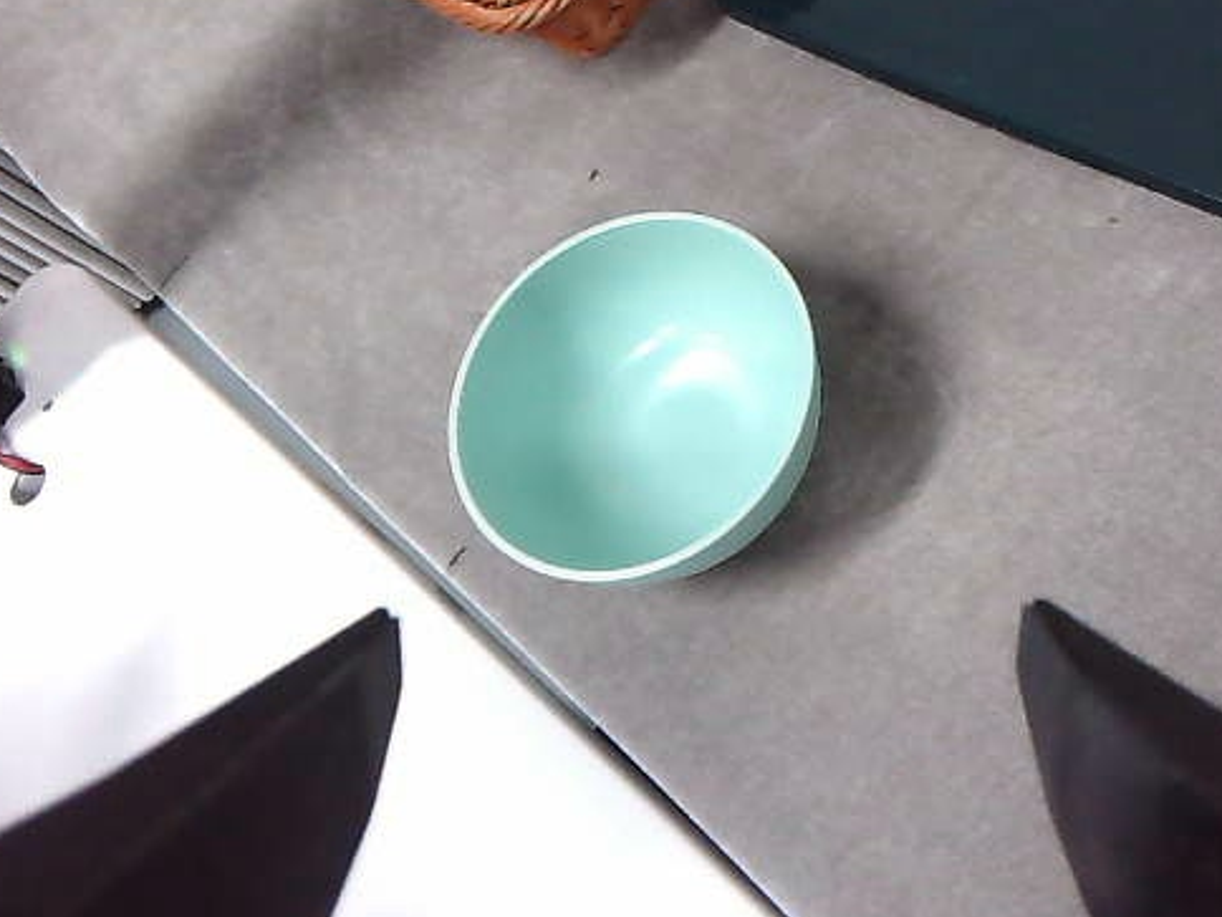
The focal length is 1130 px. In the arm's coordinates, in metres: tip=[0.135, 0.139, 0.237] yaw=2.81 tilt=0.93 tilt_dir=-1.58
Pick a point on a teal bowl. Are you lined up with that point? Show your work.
Teal bowl: pixel (634, 390)
Going straight down, the gripper lands at: (1037, 848)
Offset right in the image: about -0.115 m
Offset up in the image: about 0.151 m
Image right, in the arm's axes = (cos(yaw), sin(yaw)) = (cos(2.81), sin(2.81)) = (-0.946, 0.326)
Image up, in the arm's axes = (-sin(yaw), cos(yaw)) = (-0.326, -0.946)
Move = offset right * image right + offset up * image up = -0.115 * (-0.946, 0.326) + 0.151 * (-0.326, -0.946) = (0.060, -0.180) m
New position = tip + move = (0.135, 0.139) + (0.060, -0.180) = (0.195, -0.041) m
Length of the move = sqrt(0.060^2 + (-0.180)^2) = 0.190 m
Lined up (within 0.02 m)? 0.190 >= 0.02, so no
